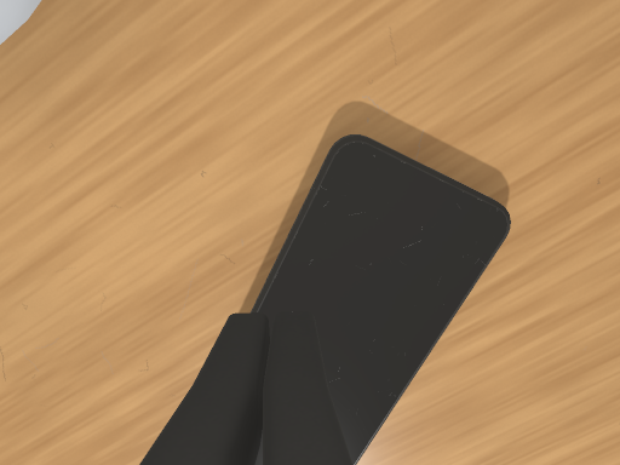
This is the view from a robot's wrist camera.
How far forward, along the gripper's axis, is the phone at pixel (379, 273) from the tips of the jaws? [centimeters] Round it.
6cm
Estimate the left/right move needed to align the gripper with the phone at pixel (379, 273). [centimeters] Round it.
3cm right
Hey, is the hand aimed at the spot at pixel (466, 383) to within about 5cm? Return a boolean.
false
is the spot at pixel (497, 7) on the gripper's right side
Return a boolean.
true
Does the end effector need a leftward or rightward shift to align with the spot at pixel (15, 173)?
left
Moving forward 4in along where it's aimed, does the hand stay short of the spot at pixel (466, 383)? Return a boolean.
false
